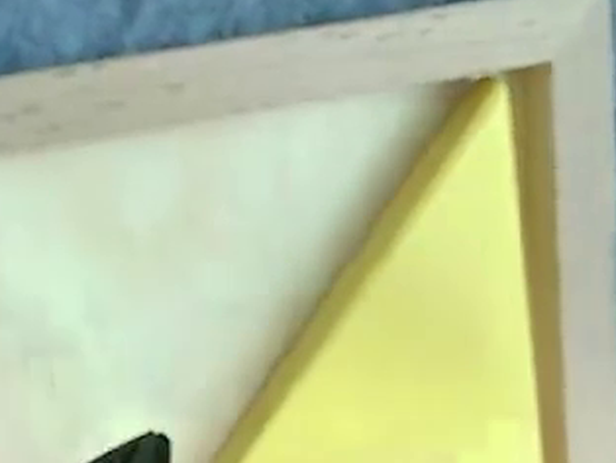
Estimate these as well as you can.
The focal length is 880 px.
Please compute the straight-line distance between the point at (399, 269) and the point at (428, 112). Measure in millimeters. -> around 23 mm
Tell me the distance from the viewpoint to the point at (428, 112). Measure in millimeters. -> around 130 mm
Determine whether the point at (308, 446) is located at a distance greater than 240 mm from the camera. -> no
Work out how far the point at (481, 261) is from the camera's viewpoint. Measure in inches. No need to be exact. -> around 5 in
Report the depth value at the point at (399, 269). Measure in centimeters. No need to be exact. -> around 12 cm
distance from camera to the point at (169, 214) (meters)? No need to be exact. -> around 0.12 m
